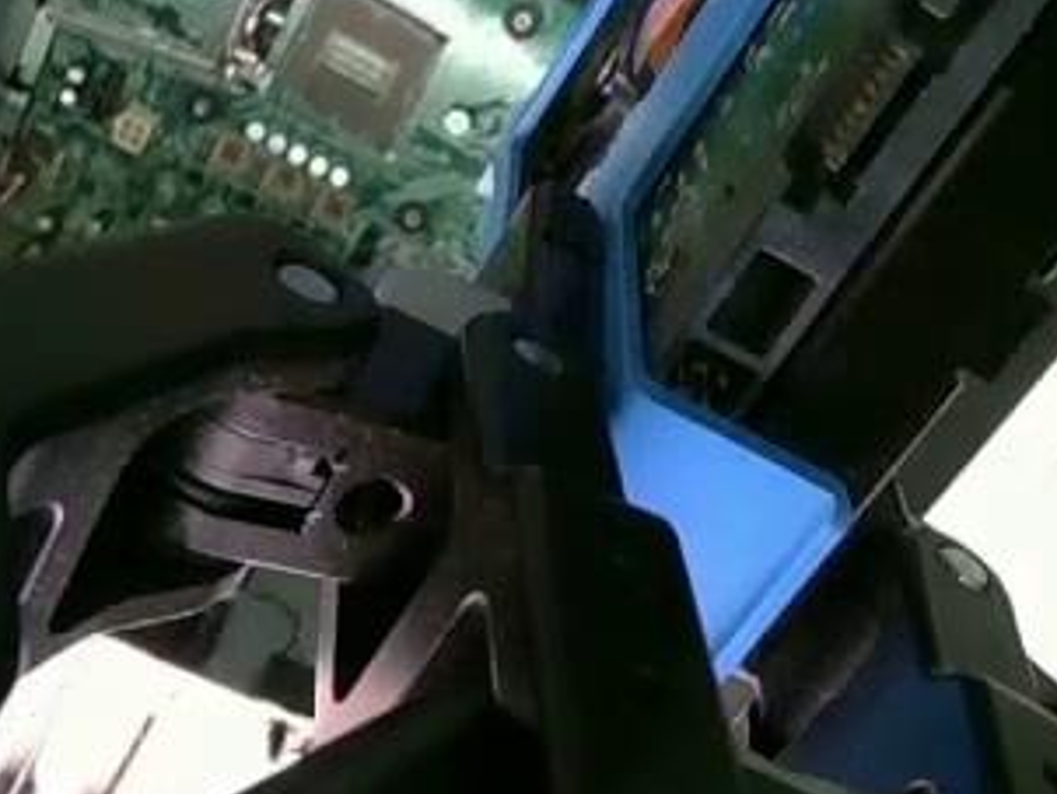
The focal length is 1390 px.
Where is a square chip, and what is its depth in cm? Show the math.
Pixel: (358, 68)
Opposite edges: (298, 27), (419, 96)
Apparent size = sqrt((419 - 298)**2 + (96 - 27)**2) = 139 px
Actual size ~ 4.2 cm
Depth = focal length * actual size / apparent size = 1390 * 4.2 / 139 = 42.0 cm
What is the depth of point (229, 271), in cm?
10.6
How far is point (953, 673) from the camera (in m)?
0.11
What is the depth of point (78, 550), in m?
0.10
